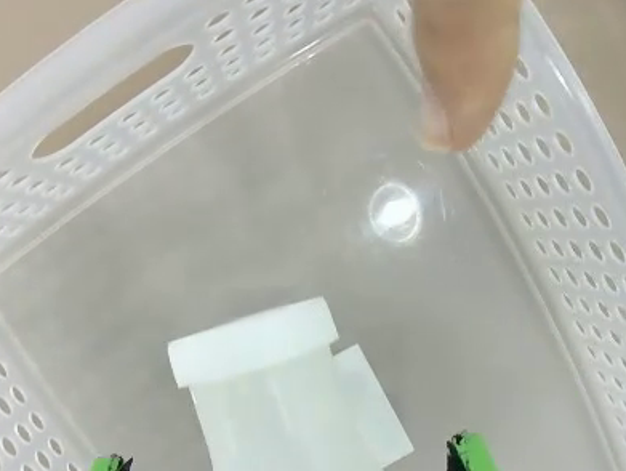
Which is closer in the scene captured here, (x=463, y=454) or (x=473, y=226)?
(x=463, y=454)

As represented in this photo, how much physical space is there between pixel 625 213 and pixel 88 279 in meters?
0.179

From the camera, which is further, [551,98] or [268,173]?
[268,173]

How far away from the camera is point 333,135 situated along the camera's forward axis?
0.686 ft

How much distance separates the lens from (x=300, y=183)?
0.209 metres

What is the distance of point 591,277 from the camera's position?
0.177 meters

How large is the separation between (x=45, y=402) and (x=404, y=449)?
0.142 m

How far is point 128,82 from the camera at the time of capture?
0.202 metres

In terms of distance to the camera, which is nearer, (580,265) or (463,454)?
(463,454)

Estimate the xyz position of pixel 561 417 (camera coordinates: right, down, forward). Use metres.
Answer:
(0.107, 0.074, 0.224)

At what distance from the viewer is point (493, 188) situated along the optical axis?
8.19 inches

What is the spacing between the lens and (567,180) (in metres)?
0.161

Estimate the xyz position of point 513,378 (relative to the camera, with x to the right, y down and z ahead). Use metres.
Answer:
(0.082, 0.056, 0.221)

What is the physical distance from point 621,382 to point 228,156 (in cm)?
16.8

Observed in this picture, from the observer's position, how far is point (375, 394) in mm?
214

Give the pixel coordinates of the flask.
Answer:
(290, 438)

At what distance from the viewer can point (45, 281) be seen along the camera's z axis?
20.2cm

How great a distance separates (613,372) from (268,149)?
152 mm
